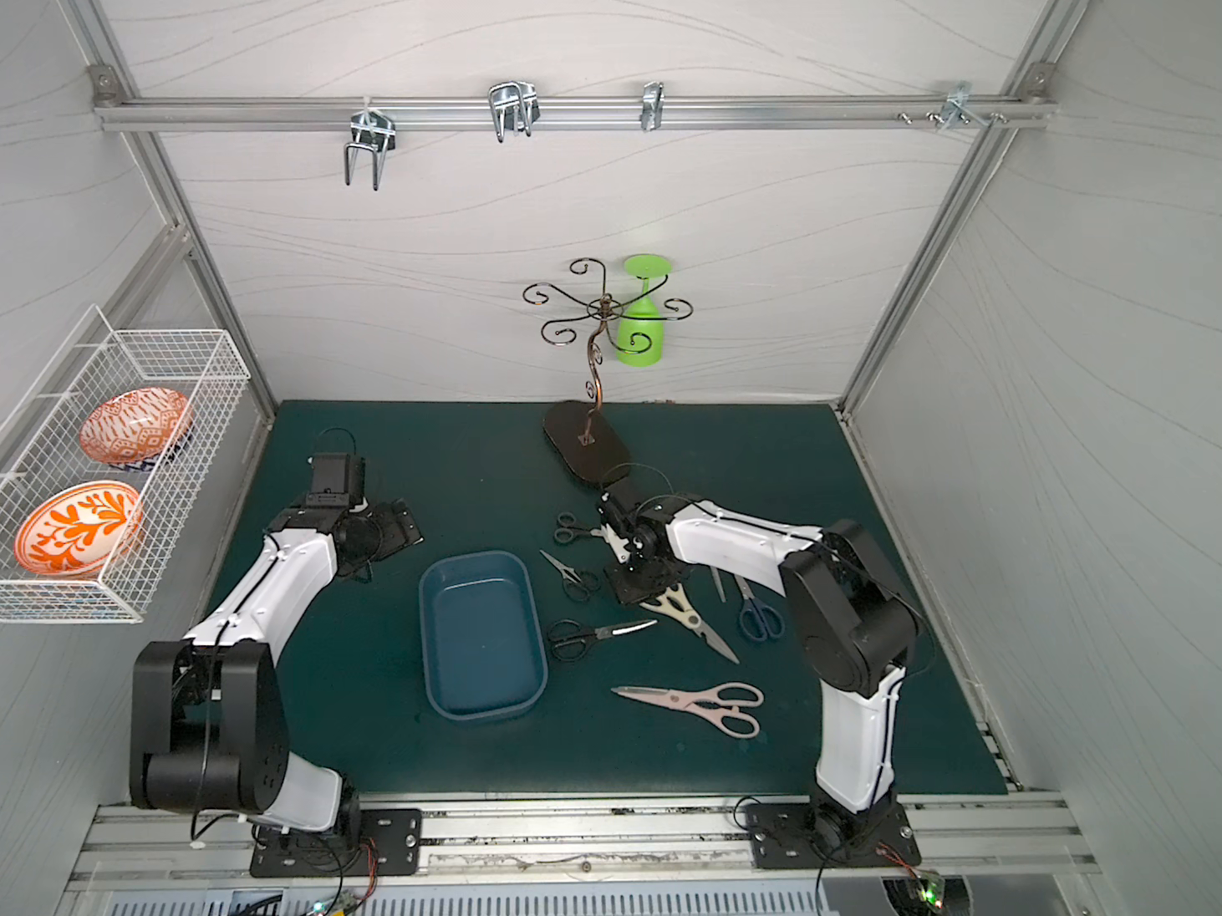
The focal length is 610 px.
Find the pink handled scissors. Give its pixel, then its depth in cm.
(736, 718), 84.6 cm
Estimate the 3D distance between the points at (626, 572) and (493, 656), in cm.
23.2
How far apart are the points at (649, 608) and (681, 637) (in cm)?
6.3
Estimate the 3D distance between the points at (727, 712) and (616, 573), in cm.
24.1
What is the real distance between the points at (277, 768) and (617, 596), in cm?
51.0
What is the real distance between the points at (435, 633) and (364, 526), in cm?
24.6
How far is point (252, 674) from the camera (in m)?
0.439
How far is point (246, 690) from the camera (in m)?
0.438
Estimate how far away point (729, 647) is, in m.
0.910
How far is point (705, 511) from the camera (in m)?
0.678
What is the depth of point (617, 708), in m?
0.864
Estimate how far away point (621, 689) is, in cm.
87.0
